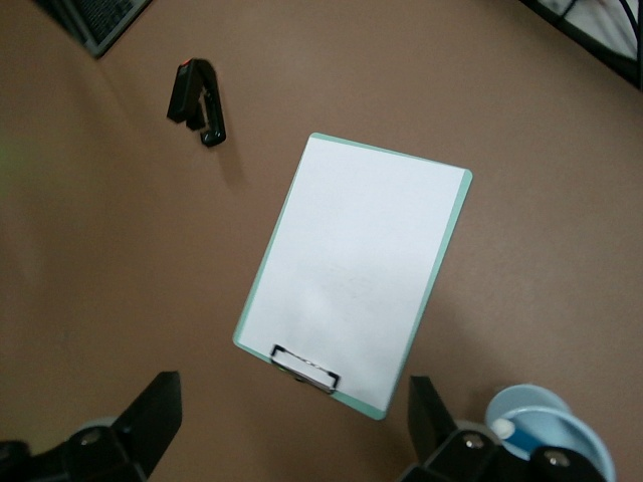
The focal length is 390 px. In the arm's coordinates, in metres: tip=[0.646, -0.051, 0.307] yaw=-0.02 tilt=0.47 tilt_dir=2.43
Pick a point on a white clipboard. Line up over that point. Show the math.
White clipboard: pixel (338, 298)
Going straight down, the gripper lands at: (409, 336)
Gap right in the image ~ -0.086 m
Gap up in the image ~ 0.045 m
Image right, in the arm's axes = (cos(yaw), sin(yaw)) = (cos(-0.02), sin(-0.02)) = (1.000, -0.020)
Image up, in the arm's axes = (-sin(yaw), cos(yaw)) = (0.020, 1.000)
Move = gap right * image right + gap up * image up = -0.086 * (1.000, -0.020) + 0.045 * (0.020, 1.000) = (-0.085, 0.047) m
Goal = tip + move = (0.646, -0.051) + (-0.085, 0.047) = (0.561, -0.004) m
Distance to move = sqrt((-0.085)**2 + 0.047**2) = 0.097 m
Lined up to begin with (within 0.02 m)? 0.097 >= 0.02, so no
